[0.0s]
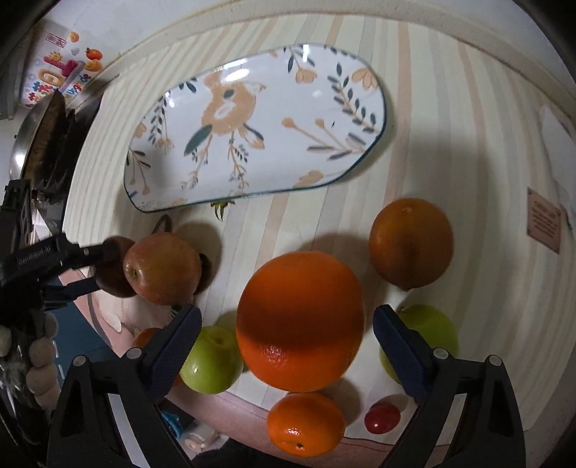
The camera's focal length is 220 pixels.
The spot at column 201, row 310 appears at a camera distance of 18.8 centimetres.
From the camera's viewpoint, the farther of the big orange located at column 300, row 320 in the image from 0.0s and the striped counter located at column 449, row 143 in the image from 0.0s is the striped counter.
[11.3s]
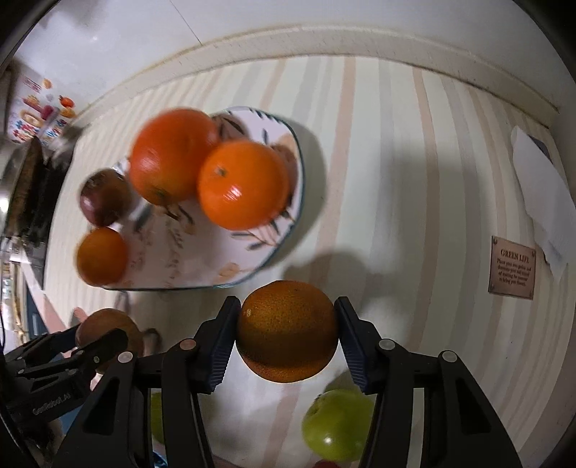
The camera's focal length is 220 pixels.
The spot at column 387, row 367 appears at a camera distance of 6.3 centimetres.
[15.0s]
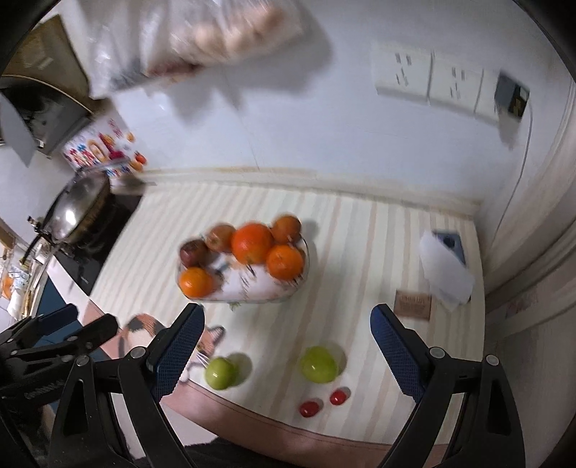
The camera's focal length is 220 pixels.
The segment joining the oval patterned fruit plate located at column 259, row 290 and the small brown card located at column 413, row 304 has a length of 28.0 centimetres.
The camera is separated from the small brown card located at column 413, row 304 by 33.7 centimetres.
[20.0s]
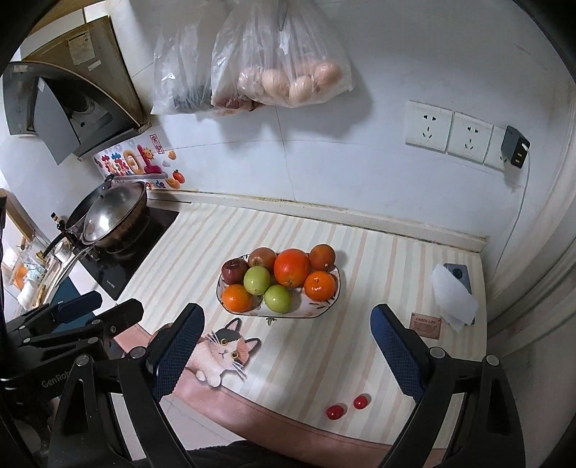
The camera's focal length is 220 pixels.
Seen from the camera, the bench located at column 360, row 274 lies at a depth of 47.8 centimetres.
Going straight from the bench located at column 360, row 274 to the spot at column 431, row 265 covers 18.5 centimetres.
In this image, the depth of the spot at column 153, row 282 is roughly 56.3 centimetres.
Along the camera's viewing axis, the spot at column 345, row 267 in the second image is 15.4 centimetres out.
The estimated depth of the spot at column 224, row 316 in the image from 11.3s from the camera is 9.2 centimetres.
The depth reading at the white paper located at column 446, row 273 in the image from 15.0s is 32.1 centimetres.
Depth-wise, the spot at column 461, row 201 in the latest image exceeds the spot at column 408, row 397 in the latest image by 8.9 centimetres.
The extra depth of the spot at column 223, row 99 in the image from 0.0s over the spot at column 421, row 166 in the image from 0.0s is 4.5 centimetres.
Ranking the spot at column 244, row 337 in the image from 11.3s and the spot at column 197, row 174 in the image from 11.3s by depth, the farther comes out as the spot at column 197, row 174 in the image from 11.3s.
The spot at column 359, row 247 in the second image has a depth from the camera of 15.4 centimetres.
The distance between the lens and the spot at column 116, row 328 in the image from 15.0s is 12.6 centimetres.
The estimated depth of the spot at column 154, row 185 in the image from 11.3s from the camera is 13.1 centimetres.
